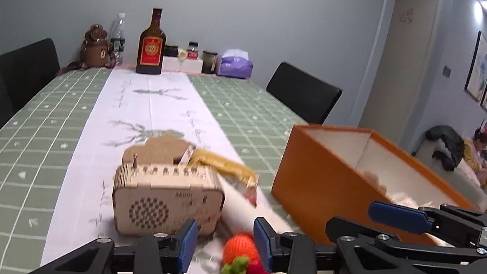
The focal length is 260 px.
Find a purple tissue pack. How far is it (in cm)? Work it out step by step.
Pixel: (228, 66)
Opposite edges: (216, 64), (252, 69)
Size in the image = √((252 - 216)² + (69 - 64)²) = 36 px
Physical size ≈ 16.0 cm
Distance = focal length · physical size / size in the image = 260 · 16.0 / 36 = 115.6 cm
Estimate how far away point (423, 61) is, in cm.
175.4
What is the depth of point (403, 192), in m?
0.382
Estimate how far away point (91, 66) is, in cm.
87.1
